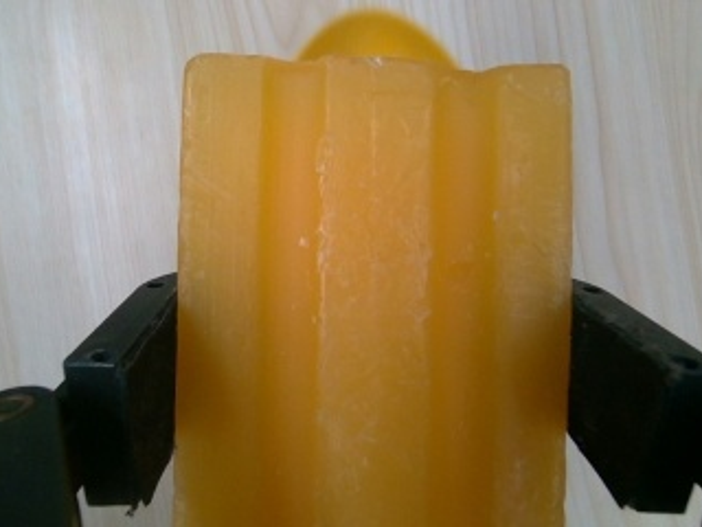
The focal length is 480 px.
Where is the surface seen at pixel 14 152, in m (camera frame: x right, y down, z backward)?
(-0.140, -0.046, -0.188)

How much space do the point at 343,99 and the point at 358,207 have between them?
0.02 meters

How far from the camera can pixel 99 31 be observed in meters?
0.19

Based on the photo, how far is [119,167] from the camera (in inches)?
7.62

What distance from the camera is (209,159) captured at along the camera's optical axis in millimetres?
77

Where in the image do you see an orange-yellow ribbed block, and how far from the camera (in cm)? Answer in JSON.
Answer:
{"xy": [374, 220], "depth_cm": 7.7}

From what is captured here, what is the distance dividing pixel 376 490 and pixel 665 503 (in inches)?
1.65

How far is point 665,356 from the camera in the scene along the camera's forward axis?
0.225 ft

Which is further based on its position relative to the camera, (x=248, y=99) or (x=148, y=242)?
(x=148, y=242)

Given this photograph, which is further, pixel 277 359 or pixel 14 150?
pixel 14 150

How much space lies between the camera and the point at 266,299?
78 mm

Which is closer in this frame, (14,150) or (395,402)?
(395,402)

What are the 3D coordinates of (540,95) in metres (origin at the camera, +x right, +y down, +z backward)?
(0.031, -0.028, -0.081)

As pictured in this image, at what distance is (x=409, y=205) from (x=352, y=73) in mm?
23

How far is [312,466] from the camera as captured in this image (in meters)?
0.08

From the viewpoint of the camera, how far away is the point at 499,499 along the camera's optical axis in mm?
80

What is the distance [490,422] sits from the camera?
8.0cm
